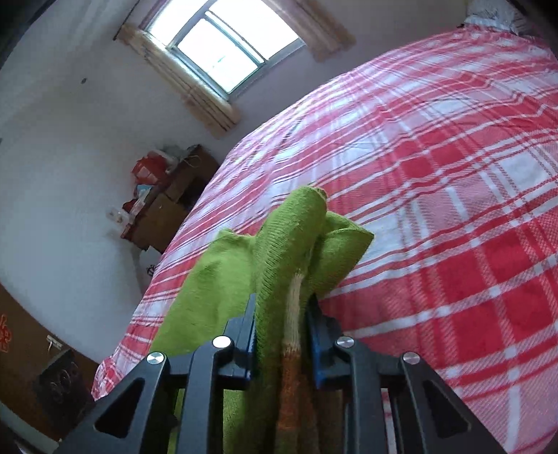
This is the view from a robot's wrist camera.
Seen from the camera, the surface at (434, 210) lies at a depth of 15.1 cm.
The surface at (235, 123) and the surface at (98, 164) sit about 159.3 cm from each other.
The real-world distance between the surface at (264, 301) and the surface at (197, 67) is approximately 246.8 cm.
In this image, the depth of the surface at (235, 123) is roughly 199.7 cm.
